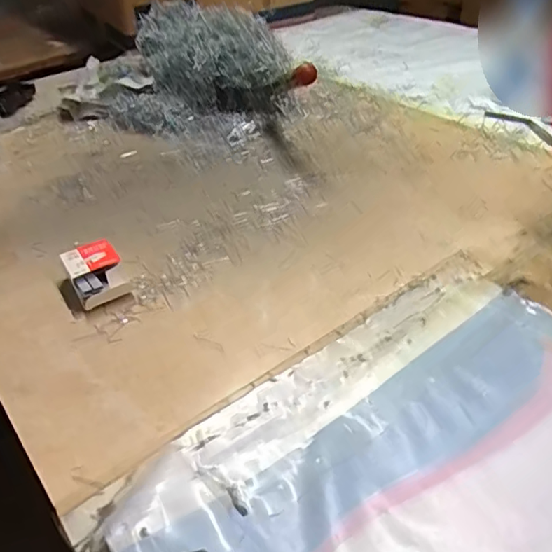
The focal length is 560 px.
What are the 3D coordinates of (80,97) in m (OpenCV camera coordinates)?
(-0.336, -0.306, 0.961)

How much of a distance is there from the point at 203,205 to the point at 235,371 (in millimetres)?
318

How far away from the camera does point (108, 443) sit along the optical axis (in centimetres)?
43.1

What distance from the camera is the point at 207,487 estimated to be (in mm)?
390

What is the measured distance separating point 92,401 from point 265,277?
0.685 feet

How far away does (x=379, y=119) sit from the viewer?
0.87 meters

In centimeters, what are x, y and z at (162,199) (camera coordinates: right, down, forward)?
(-15.3, -10.2, 75.2)

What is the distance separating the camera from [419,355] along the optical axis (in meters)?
0.48

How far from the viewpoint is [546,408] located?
1.393 feet

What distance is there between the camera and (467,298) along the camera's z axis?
52.7 centimetres

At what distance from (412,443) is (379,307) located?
0.478 ft

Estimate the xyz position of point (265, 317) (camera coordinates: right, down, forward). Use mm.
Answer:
(-10, 39, 520)

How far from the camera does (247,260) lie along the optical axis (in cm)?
60.6

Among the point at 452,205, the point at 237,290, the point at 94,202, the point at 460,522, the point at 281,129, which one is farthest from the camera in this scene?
the point at 281,129

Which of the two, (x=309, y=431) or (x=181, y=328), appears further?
(x=181, y=328)

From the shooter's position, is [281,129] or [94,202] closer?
[94,202]

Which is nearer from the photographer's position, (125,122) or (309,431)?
(309,431)

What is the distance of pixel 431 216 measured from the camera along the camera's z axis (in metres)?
0.66

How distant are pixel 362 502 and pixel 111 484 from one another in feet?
0.58

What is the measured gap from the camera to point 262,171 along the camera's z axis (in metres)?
0.79

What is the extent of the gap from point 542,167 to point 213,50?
525mm

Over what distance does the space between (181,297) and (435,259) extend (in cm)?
26.4

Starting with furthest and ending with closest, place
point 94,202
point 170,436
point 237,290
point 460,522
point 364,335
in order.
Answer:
point 94,202 → point 237,290 → point 364,335 → point 170,436 → point 460,522
